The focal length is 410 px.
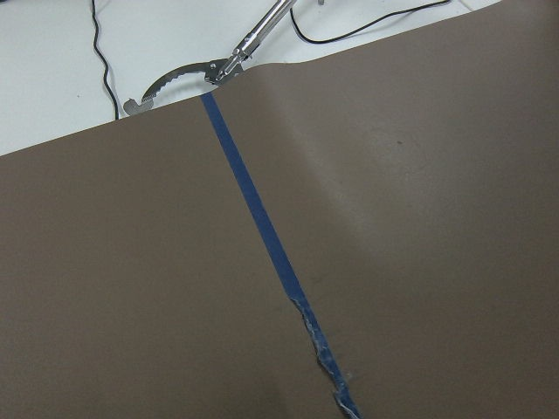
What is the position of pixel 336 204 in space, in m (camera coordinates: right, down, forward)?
(0.040, -0.005, 0.284)

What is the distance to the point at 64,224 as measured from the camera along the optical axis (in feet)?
0.95

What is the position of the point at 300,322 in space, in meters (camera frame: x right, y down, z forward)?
(0.012, 0.066, 0.242)

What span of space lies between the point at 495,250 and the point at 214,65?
381 millimetres

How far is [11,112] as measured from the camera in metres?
0.51

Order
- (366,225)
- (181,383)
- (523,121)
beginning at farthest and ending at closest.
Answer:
1. (523,121)
2. (366,225)
3. (181,383)

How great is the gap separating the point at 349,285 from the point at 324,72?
0.20 metres

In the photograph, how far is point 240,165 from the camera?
0.31 meters

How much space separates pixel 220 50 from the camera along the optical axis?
553 mm

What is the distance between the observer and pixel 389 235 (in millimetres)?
269

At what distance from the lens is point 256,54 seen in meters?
0.55

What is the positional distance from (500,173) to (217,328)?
0.22m

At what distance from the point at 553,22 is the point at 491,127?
0.16 metres

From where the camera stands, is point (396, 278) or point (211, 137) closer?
point (396, 278)

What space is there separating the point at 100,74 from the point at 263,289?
0.43m

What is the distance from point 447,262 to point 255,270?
4.79 inches

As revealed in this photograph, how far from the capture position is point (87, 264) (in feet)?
0.89

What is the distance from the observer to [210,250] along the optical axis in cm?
27.1

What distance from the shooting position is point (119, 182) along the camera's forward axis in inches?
12.03

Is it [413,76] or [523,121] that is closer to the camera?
[523,121]

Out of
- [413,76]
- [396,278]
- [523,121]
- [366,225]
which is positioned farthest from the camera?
[413,76]

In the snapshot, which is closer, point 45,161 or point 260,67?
point 45,161

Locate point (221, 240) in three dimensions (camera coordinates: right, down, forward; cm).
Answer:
(-3.9, 1.9, 27.4)
